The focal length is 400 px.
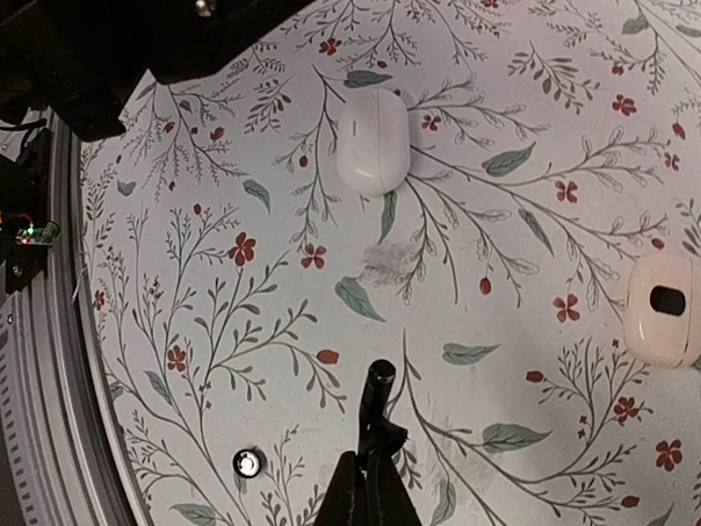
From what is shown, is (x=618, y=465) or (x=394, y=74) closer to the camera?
(x=618, y=465)

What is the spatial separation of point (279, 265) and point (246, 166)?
7.5 centimetres

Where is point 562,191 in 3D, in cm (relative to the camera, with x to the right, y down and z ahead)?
(11.1, -3.8, 18.5)

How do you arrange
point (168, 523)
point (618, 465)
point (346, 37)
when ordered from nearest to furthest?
point (618, 465) → point (168, 523) → point (346, 37)

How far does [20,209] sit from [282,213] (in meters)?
0.284

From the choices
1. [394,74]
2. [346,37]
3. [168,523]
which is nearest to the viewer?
[168,523]

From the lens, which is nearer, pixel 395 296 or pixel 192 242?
pixel 395 296

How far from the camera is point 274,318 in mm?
207

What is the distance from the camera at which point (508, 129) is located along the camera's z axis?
0.204 metres

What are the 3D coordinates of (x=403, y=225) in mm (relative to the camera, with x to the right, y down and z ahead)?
(27, -19, 204)

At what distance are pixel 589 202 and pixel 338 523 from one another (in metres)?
0.190

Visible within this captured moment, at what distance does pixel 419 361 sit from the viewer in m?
0.180

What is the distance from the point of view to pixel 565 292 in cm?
17.1

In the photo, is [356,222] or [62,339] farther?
[62,339]

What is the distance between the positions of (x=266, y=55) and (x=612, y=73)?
25.3 cm

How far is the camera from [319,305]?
20.3 centimetres

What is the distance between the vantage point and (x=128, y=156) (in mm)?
290

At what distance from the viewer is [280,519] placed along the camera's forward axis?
0.566 ft

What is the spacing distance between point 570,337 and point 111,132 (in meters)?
0.195

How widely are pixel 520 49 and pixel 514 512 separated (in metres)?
0.269

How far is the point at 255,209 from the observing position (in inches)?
9.16

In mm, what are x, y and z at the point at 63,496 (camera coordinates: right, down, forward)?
(-220, 177, 210)

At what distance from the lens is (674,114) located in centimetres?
17.7
